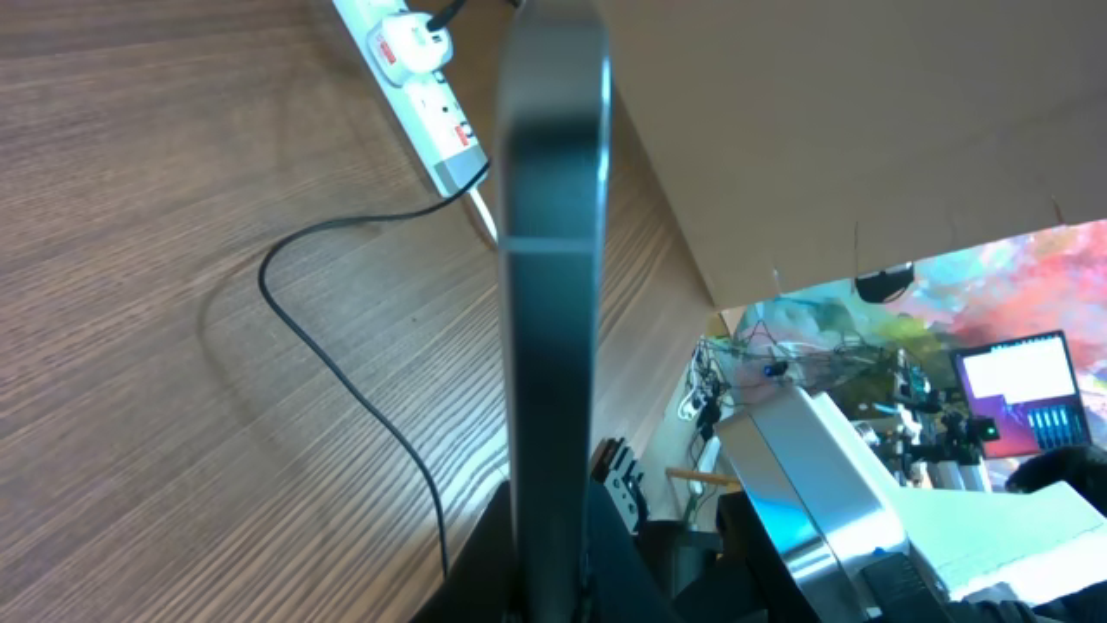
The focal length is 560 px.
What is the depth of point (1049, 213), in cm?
65.8
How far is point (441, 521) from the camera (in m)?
0.443
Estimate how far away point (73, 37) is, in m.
0.324
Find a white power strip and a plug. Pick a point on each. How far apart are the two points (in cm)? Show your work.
White power strip: pixel (424, 102), depth ≈ 49.0 cm
Plug: pixel (409, 51), depth ≈ 45.0 cm
Difference in the image plane ≈ 2.7 cm
Depth difference = 49.0 - 45.0 = 4.0 cm
Distance = sqrt(difference in the image plane^2 + depth difference^2) = sqrt(2.7^2 + 4.0^2) = 4.8 cm
